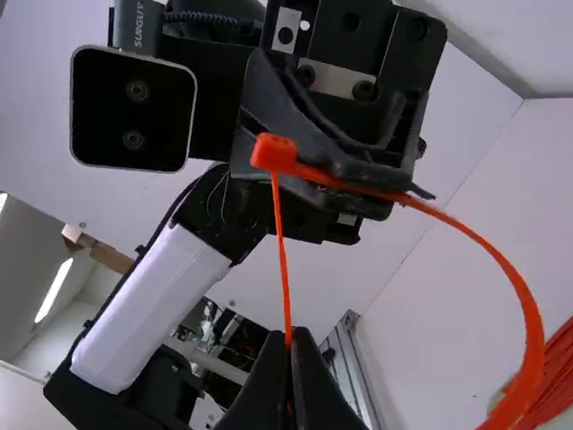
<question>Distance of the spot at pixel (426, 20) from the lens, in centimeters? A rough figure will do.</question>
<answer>Roughly 12 cm.</answer>
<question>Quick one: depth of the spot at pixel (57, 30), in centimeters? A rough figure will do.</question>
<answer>About 67 cm from the camera.</answer>
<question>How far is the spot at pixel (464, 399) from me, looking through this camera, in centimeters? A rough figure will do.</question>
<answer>The spot at pixel (464, 399) sits about 51 cm away.</answer>
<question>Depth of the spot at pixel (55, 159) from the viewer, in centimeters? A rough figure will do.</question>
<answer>Its depth is about 75 cm.</answer>
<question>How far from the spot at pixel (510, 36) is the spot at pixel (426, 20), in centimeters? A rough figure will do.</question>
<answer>66 cm</answer>
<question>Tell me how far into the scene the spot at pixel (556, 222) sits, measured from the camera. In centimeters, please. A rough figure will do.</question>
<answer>It's about 53 cm away.</answer>
